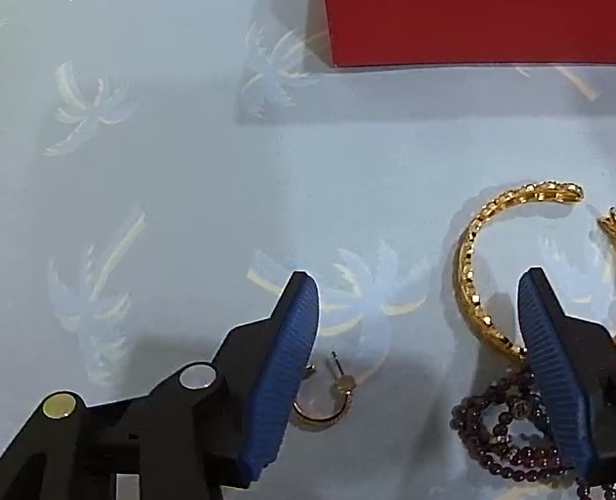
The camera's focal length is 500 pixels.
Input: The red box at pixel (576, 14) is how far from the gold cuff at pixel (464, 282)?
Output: 9.5 centimeters
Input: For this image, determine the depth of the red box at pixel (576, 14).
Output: 13.0 centimeters
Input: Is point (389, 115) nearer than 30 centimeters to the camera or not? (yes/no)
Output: yes
